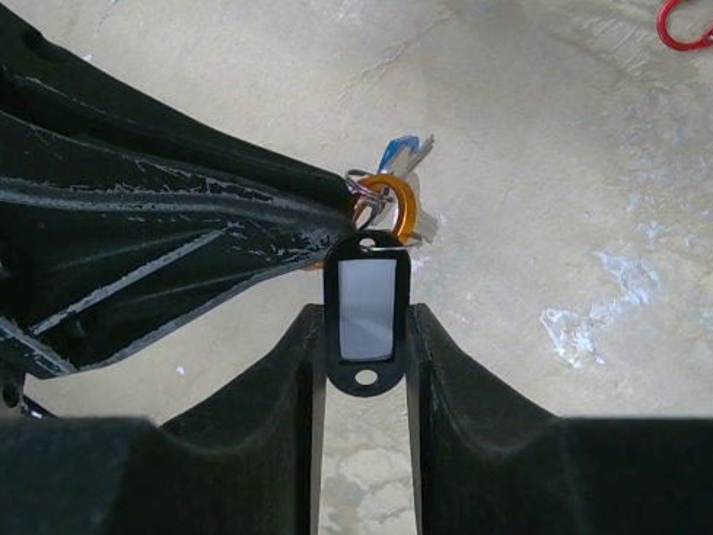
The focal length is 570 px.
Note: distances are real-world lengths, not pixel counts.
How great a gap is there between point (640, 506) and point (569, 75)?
23.7cm

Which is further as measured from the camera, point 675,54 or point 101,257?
point 675,54

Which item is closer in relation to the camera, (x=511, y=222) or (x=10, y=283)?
(x=10, y=283)

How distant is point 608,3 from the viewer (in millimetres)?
222

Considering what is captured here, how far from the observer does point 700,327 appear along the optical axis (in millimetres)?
250

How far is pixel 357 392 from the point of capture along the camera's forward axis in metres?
0.157

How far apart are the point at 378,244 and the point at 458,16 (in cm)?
15.0

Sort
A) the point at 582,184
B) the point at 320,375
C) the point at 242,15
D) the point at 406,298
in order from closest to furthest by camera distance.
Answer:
the point at 320,375
the point at 406,298
the point at 582,184
the point at 242,15

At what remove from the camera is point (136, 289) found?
0.145 meters

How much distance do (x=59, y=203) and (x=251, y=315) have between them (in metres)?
0.225

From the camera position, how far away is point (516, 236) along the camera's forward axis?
264 mm

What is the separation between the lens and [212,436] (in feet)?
0.224

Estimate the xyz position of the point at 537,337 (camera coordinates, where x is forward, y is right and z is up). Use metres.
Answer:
(0.276, 0.088, -0.034)

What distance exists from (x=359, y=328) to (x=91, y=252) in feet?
0.217

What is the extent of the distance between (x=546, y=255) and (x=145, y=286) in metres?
0.183

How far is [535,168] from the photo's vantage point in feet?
0.826

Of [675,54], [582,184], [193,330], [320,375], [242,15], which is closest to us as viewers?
[320,375]

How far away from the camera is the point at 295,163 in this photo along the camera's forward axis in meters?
0.144

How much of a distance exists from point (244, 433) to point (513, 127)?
0.704ft

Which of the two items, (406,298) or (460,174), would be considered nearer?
(406,298)

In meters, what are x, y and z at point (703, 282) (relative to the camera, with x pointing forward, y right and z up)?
(0.244, 0.151, -0.006)

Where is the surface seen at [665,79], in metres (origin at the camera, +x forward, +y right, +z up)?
(0.224, 0.125, 0.076)

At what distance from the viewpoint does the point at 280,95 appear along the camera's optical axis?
0.913 feet
